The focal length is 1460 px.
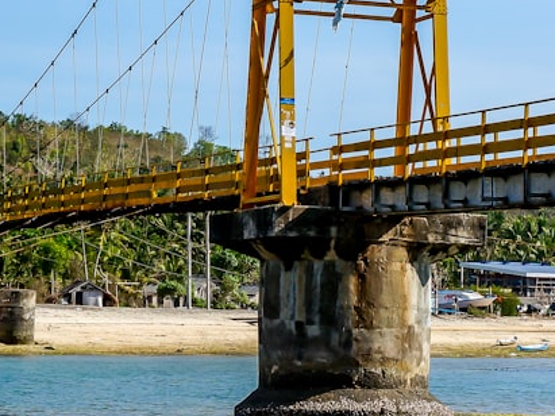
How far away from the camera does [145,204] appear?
137ft

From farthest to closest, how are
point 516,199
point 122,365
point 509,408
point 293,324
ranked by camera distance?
point 122,365
point 509,408
point 293,324
point 516,199

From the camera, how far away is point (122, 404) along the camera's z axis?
50.1m

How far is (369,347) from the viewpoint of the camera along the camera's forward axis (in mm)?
32891

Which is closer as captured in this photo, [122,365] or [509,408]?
[509,408]

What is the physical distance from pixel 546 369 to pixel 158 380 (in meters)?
25.9

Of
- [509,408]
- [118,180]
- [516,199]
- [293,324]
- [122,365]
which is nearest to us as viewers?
[516,199]

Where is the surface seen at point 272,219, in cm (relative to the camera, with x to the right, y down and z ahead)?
(-12, 25, 3255)

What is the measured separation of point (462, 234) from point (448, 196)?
418 cm

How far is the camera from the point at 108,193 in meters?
44.2

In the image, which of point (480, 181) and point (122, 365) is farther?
point (122, 365)

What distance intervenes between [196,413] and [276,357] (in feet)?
44.7

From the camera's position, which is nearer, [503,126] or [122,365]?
[503,126]

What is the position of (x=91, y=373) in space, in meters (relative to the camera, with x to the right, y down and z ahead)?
(-8.27, 7.32, 65.57)

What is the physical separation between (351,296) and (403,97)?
5.21m

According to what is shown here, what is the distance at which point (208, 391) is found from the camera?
57525 millimetres

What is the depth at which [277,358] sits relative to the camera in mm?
33658

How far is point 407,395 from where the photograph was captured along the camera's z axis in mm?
33086

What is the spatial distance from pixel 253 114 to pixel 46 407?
17993 mm

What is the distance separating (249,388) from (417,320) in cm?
2664

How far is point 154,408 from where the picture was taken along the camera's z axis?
48.7m

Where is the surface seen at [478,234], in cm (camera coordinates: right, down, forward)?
(478, 62, 3493)

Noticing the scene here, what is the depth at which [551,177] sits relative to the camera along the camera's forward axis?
27890mm
